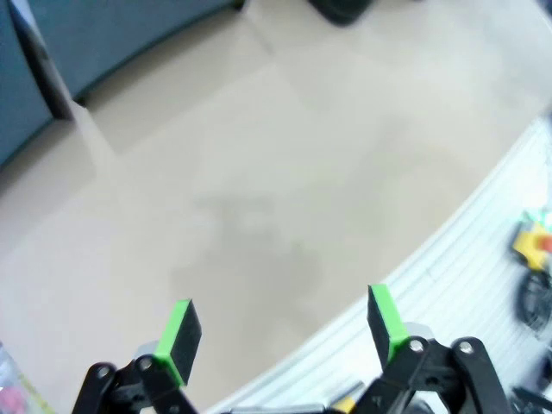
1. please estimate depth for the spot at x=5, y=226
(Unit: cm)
Roughly 29.4 cm.
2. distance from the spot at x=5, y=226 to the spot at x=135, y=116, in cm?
Roughly 22.9 cm.
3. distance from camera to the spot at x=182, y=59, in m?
Roughly 0.327 m.
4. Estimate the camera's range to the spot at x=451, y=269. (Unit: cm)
Roughly 52.3 cm.
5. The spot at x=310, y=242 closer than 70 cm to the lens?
Yes.
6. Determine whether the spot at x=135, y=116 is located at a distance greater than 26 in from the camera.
No.
